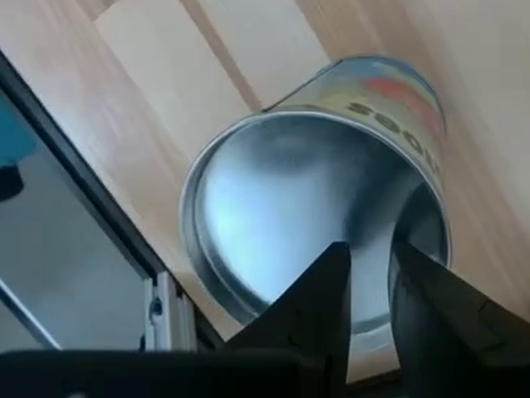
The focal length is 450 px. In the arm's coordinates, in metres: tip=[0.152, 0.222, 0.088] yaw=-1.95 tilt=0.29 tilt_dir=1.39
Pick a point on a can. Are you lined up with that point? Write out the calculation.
Can: pixel (278, 196)
Spot straight below the gripper: (416, 139)
Gap right in the picture ≈ -0.026 m
Gap up in the picture ≈ 0.011 m (as if seen from straight overhead; perspective puts the point's pixel below the landing spot)
Picture right, in the arm's axes = (cos(yaw), sin(yaw)) = (cos(-1.95), sin(-1.95)) = (-0.370, -0.929)
Picture up, in the arm's axes = (-sin(yaw), cos(yaw)) = (0.929, -0.370)
Move = gap right × picture right + gap up × picture up = -0.026 × (-0.370, -0.929) + 0.011 × (0.929, -0.370) = (0.020, 0.020) m
Goal = tip + move = (0.152, 0.222) + (0.020, 0.020) = (0.172, 0.242) m
Distance to move = √(0.020² + 0.020²) = 0.028 m
Lined up (within 0.02 m)? 0.028 ≥ 0.02, so no
